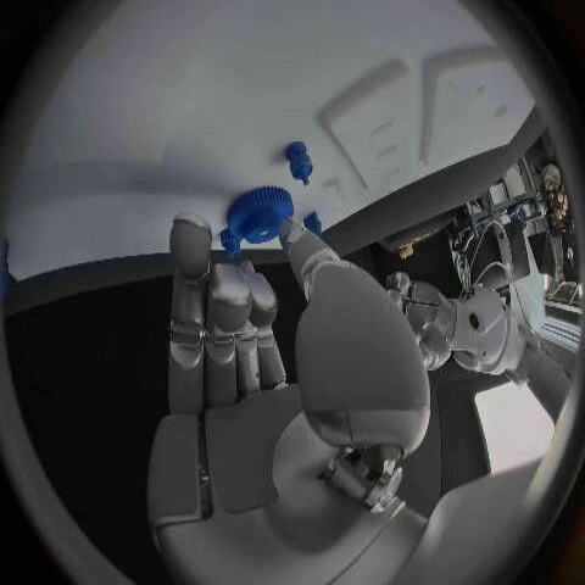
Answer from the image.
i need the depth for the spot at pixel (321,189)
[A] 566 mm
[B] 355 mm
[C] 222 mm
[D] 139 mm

D

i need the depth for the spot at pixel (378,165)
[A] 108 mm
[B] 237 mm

A

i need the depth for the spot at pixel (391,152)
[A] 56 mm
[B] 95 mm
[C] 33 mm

B

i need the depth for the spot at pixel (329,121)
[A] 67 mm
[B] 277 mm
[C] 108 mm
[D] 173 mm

A

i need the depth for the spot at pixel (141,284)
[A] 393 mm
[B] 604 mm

A

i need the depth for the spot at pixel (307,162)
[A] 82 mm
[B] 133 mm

A

